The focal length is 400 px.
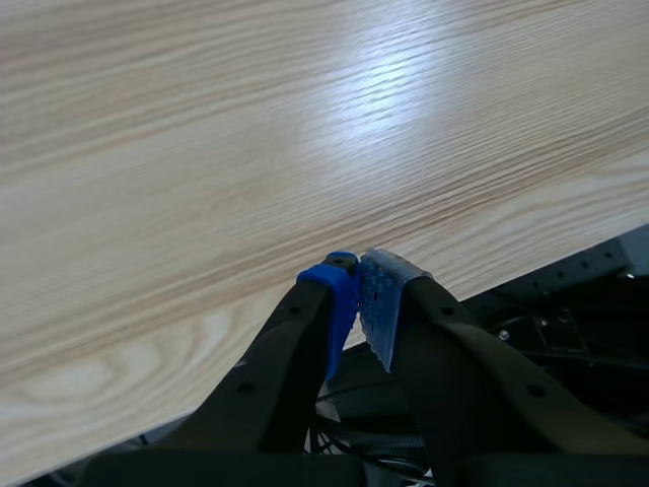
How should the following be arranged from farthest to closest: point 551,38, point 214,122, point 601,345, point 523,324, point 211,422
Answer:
point 523,324
point 601,345
point 551,38
point 214,122
point 211,422

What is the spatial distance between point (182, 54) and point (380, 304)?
0.159 m

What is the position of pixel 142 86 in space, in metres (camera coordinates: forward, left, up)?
(0.186, 0.087, 0.078)

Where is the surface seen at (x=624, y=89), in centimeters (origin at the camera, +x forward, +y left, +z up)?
(20.6, -15.5, 8.5)

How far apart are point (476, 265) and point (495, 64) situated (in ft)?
0.347

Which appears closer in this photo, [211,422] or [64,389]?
[211,422]

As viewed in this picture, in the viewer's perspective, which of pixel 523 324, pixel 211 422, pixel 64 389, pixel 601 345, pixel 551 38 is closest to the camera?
pixel 211 422

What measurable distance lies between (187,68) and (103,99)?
0.134ft

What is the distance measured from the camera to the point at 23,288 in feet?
0.547

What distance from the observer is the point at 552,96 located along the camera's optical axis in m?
0.202

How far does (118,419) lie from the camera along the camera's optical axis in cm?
16.1

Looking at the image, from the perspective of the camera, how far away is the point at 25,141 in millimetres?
177

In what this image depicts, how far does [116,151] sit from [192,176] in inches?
1.43

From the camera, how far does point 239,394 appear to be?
6.7 cm

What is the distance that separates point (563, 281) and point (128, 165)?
41.5cm

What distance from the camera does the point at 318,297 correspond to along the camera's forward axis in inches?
3.87

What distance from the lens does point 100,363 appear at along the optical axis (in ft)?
0.538

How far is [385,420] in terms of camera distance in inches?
15.10

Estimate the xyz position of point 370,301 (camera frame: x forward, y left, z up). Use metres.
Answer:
(0.121, -0.013, -0.015)

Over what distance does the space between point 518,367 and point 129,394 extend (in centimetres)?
15.3

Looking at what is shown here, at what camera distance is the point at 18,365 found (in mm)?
162

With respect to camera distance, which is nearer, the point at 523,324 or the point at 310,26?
the point at 310,26

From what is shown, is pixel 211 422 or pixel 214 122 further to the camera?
pixel 214 122
